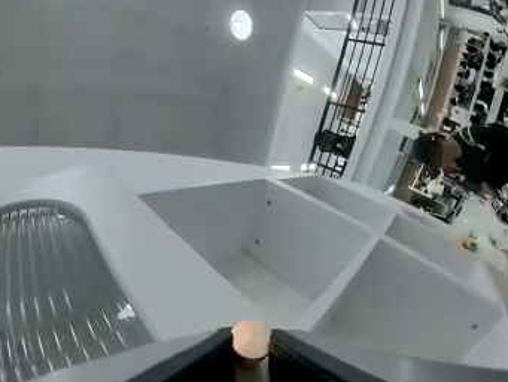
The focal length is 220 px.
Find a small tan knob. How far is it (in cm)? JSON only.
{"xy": [249, 337], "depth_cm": 8.8}
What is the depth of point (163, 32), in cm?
328.6
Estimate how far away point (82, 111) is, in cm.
317.7
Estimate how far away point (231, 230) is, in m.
0.60
